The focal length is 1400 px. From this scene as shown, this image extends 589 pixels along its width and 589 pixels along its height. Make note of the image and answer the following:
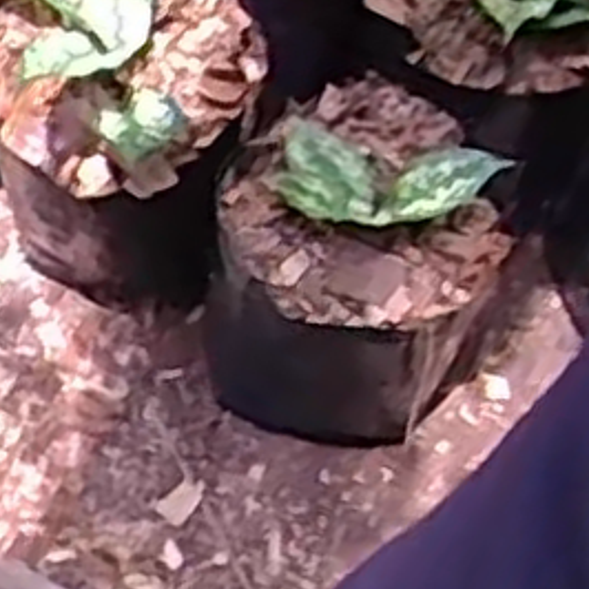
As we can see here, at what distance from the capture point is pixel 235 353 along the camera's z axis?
2.668 ft

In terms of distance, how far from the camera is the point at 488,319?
919 millimetres

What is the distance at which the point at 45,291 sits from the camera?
2.912 ft

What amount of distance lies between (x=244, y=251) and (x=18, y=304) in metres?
0.199

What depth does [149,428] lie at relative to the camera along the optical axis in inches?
33.86

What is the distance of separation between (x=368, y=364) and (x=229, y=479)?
11.1 cm

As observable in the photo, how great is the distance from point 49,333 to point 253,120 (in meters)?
0.203

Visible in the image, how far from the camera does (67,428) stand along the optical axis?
33.50 inches

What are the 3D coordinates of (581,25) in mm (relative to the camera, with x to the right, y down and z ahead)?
(161, -151, 818)

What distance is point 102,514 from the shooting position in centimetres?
82.7

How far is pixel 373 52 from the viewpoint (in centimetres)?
81.9

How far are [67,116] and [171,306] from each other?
16.8 cm

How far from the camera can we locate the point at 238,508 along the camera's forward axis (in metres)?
0.844

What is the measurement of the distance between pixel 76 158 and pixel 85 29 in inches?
2.72

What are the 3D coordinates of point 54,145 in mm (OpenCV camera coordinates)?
(-132, -82, 771)

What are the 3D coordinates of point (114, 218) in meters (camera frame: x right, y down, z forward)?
(-0.101, -0.043, 0.782)

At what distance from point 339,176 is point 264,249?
56mm

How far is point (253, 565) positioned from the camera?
0.830m
